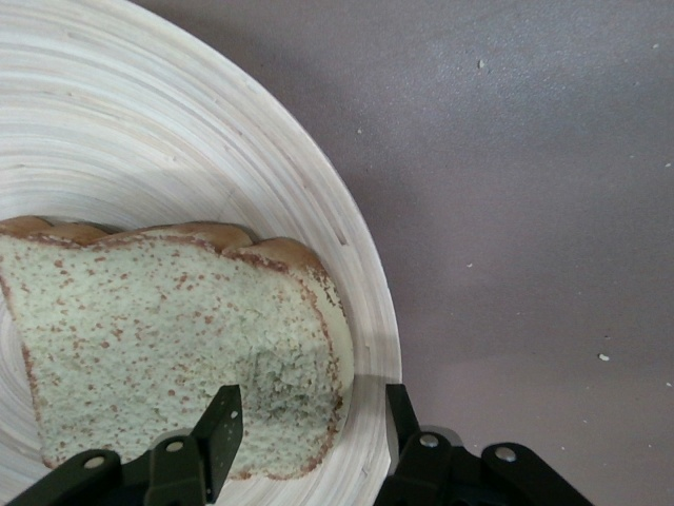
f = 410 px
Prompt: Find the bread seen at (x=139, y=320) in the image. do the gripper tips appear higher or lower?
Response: lower

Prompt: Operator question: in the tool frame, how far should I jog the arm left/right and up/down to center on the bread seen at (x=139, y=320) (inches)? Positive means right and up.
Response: [-2.8, 1.3]

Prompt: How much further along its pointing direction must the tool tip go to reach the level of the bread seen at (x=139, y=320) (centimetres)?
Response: 0.6

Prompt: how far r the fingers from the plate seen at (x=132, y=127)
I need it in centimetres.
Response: 12.8

